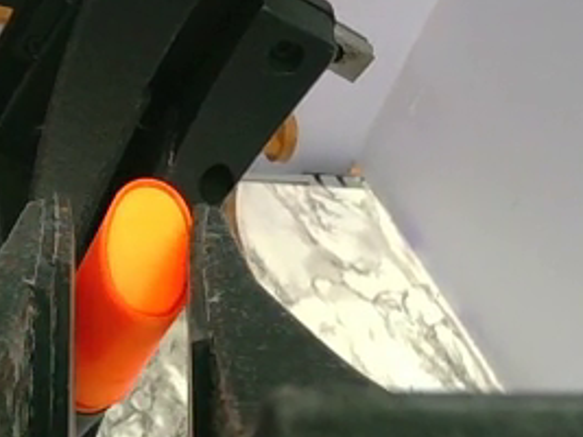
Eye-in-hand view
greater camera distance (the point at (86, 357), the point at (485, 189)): The point at (485, 189).
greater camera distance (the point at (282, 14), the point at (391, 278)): The point at (391, 278).
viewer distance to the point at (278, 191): 826 millimeters.
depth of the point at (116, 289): 125 millimeters.
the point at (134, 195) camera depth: 134 millimeters.
